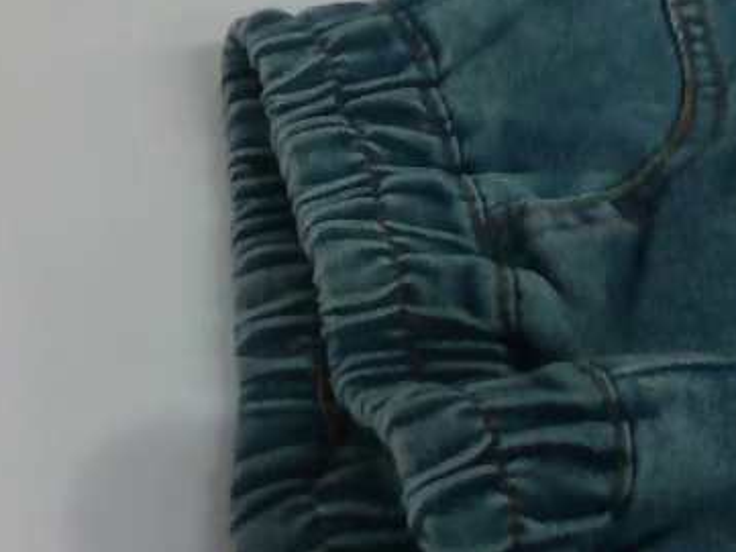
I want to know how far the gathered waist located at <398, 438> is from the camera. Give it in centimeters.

23.7

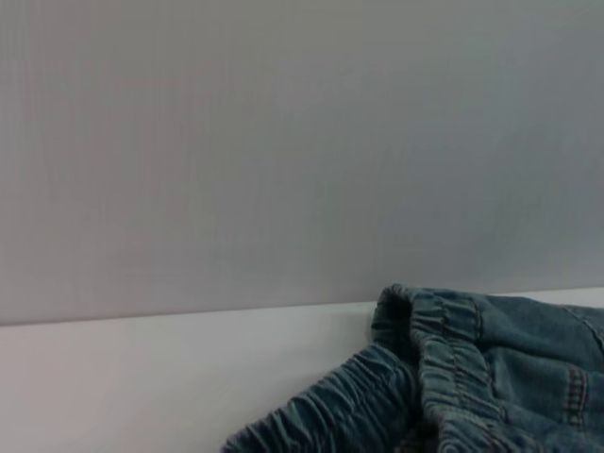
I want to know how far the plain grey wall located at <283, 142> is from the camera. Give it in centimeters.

29.5

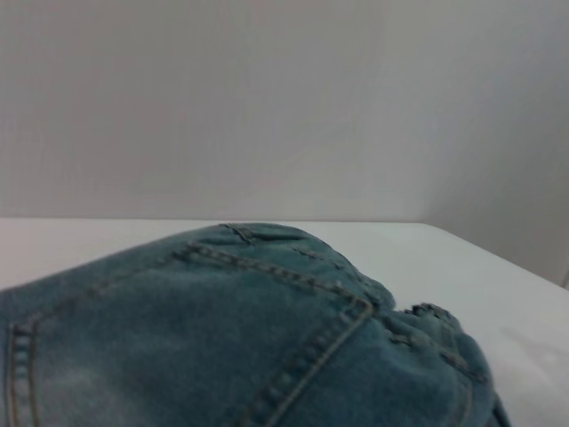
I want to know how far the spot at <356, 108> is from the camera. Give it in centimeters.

56.2

